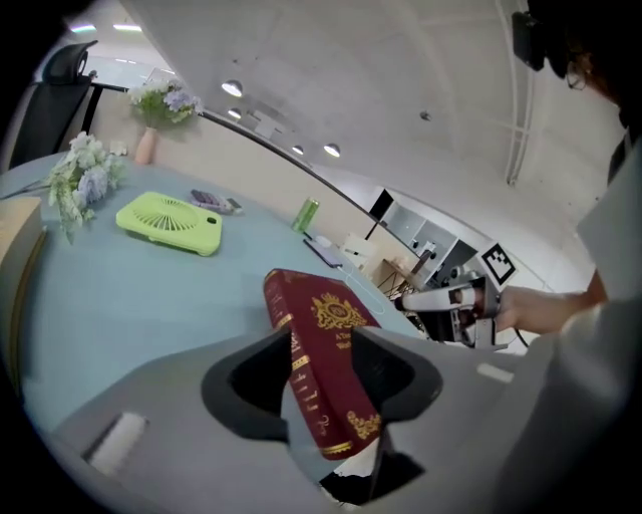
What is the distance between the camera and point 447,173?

250.6cm.

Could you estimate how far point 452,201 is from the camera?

245.1cm.

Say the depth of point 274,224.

52.2cm.

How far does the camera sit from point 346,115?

312.7cm.

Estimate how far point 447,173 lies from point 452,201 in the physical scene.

68.9cm.

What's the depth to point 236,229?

33.4cm.

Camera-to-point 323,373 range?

11.1cm.

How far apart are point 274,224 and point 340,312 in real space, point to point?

41.9cm.

